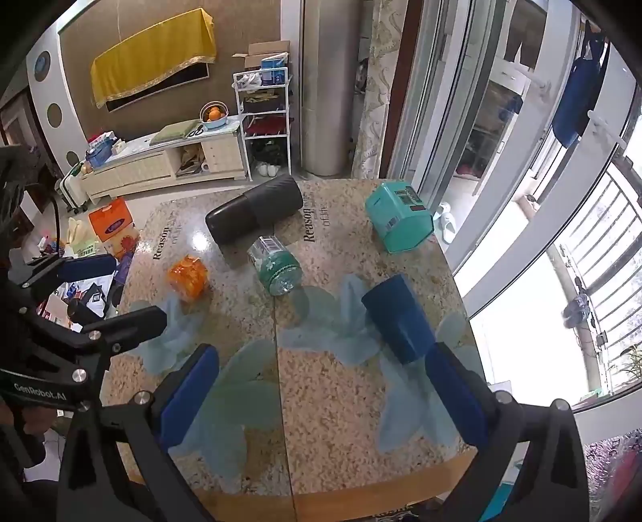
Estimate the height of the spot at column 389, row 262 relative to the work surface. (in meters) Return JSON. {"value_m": 0.000}
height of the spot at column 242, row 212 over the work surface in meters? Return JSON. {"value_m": 0.064}
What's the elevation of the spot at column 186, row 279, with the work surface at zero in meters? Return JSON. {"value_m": 0.057}
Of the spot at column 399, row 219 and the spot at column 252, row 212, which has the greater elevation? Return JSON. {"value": "spot at column 399, row 219"}
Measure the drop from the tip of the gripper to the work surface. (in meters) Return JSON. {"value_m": 0.224}
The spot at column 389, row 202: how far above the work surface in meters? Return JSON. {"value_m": 0.092}
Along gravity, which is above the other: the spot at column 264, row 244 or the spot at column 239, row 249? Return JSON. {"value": "spot at column 264, row 244"}
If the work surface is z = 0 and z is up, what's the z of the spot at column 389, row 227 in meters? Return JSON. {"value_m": 0.072}
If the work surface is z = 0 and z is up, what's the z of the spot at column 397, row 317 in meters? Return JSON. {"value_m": 0.057}
